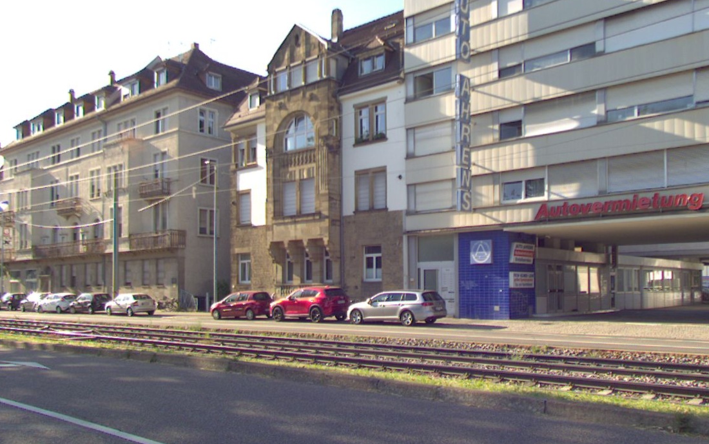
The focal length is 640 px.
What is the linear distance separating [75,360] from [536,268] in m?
22.9

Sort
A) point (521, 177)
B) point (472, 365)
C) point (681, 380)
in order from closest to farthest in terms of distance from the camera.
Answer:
point (681, 380) < point (472, 365) < point (521, 177)

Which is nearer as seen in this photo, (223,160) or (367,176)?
(367,176)

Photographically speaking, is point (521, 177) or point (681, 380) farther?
point (521, 177)

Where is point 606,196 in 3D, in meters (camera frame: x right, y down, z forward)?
(10.03, -0.97, 25.69)

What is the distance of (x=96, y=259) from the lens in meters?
53.1

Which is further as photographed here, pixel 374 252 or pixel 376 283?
pixel 374 252

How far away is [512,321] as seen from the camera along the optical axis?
89.9ft

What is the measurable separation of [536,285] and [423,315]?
729cm

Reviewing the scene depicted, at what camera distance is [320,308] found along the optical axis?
97.5 feet

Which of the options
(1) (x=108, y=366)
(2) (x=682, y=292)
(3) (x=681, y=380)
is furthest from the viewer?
(2) (x=682, y=292)

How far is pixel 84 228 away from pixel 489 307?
1538 inches

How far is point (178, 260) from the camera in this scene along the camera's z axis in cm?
4560

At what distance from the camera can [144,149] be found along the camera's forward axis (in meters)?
49.2

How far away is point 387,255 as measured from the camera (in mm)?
32985

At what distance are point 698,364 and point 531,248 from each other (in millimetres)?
18196

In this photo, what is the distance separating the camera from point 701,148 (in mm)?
23812

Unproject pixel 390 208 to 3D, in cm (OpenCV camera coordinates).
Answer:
(186, -68, 3306)

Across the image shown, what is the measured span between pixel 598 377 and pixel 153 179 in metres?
42.6

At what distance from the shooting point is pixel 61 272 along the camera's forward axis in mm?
57715

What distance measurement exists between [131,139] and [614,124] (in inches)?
1490

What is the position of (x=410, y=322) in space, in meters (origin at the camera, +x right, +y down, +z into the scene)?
(2.32, 4.01, 26.24)

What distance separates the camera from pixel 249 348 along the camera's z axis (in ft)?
58.6
